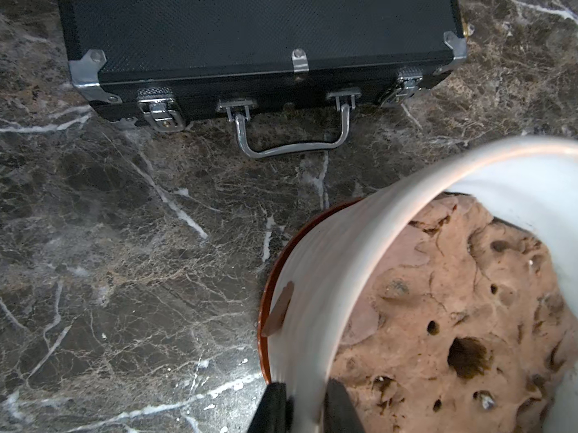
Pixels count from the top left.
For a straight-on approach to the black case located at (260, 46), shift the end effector 3.2 cm to the left and 11.4 cm up.
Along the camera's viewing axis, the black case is 19.9 cm out.
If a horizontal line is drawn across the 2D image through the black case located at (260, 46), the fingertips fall below it.
